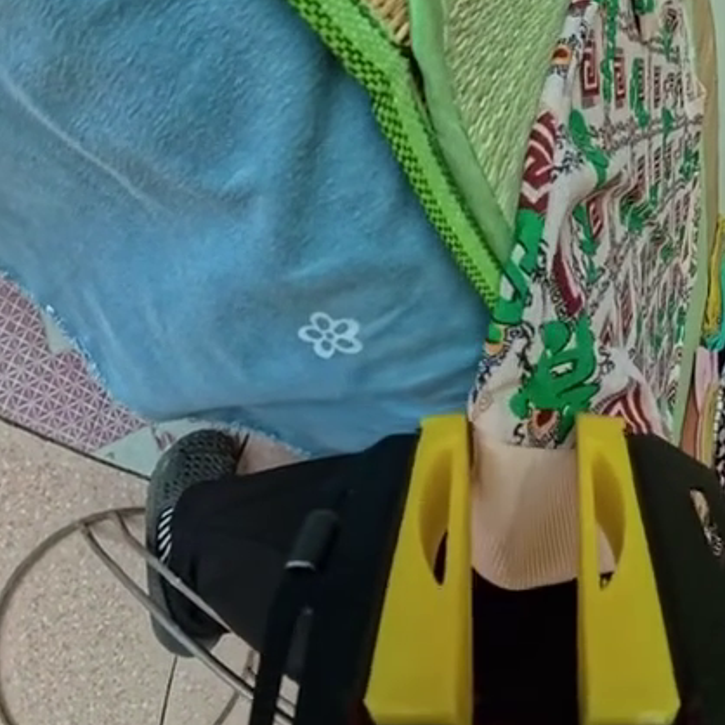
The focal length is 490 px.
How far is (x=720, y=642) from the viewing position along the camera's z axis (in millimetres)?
51

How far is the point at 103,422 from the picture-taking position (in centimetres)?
70.1

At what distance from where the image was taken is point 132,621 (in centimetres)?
70.0

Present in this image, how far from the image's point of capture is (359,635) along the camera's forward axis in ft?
0.230

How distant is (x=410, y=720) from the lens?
0.057 metres

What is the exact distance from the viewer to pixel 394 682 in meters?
0.062

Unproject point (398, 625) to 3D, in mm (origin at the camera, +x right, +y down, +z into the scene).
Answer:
(4, 41, 70)

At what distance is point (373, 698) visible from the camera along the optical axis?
61 mm

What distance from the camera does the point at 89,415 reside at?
686 millimetres

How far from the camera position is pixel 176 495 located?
673 mm

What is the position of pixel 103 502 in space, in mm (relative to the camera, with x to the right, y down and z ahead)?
(-405, 189, 696)
